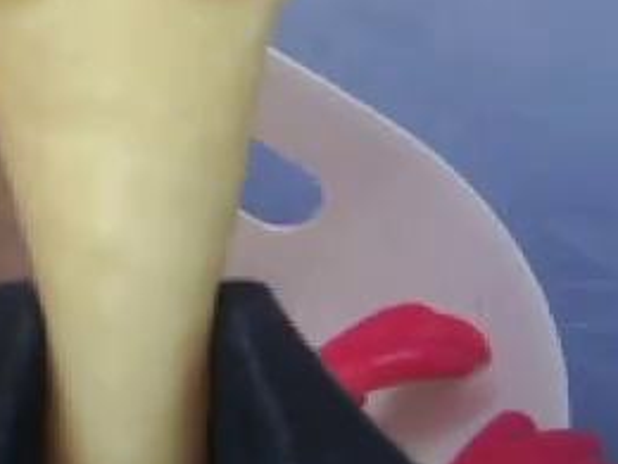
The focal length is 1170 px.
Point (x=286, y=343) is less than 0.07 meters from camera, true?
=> No
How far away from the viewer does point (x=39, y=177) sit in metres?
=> 0.099
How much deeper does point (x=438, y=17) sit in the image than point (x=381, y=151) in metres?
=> 0.176
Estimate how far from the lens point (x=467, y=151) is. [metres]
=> 0.523
